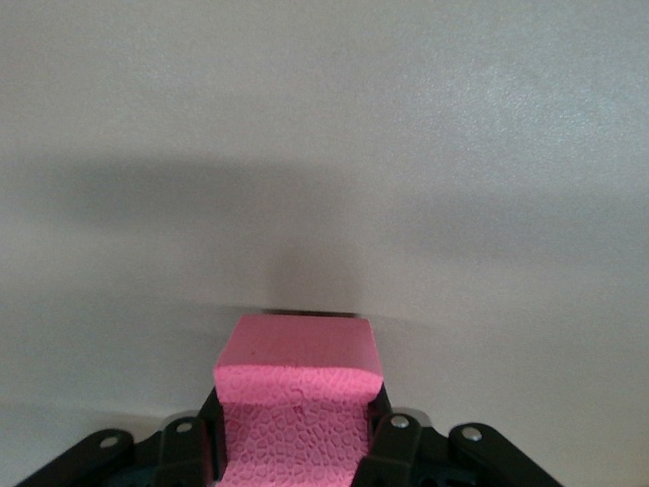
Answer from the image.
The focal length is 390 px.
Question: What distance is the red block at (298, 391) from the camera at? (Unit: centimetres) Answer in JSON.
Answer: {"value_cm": 13.5}

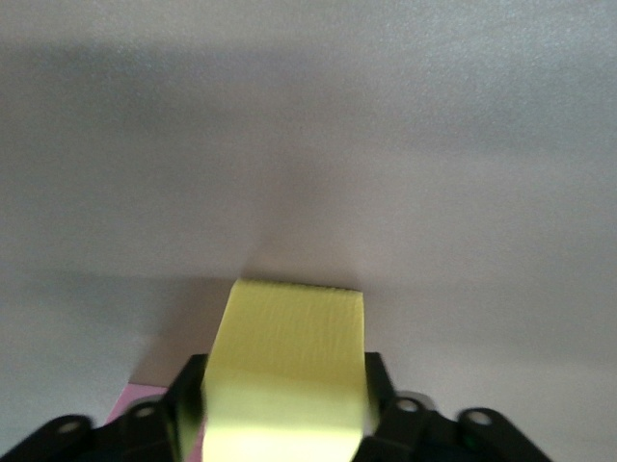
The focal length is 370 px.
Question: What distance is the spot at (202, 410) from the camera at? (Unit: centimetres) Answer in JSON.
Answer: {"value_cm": 14.0}

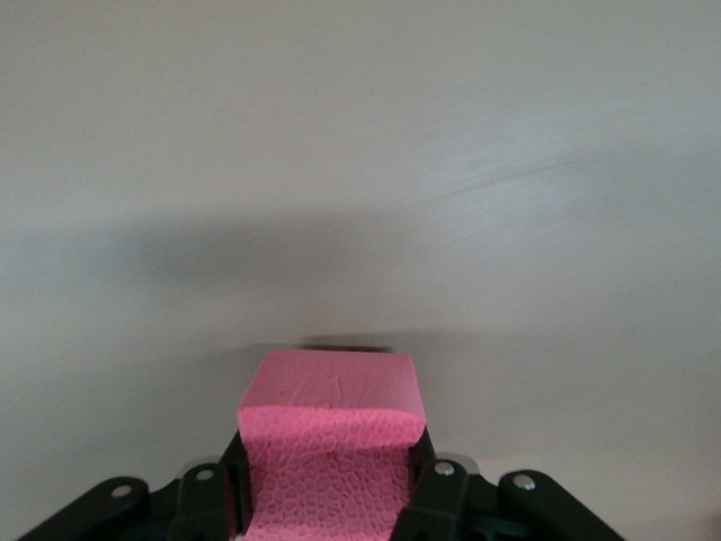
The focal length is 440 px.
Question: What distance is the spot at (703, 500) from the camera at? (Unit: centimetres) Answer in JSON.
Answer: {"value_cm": 21.2}

